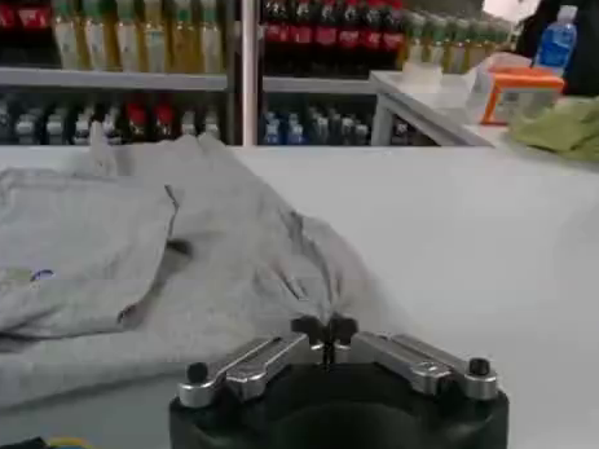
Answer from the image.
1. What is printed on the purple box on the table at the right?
The box at the right is orange and white, not purple, and its print is too blurry to read.
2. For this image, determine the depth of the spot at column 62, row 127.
approximately 48.5 inches
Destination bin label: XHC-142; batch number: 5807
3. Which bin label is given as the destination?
XHC-142
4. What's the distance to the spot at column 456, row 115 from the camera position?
approximately 32.9 inches
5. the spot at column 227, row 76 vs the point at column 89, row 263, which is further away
the spot at column 227, row 76
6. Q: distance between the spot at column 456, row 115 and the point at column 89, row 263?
approximately 29.3 inches
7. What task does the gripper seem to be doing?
It seems to be handling the grey cloth, perhaps to fold or straighten it.
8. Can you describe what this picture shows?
A robot gripper is at a rumpled grey cloth on a white table, with shelves of bottled drinks in the background and an orange and white box off to the right.
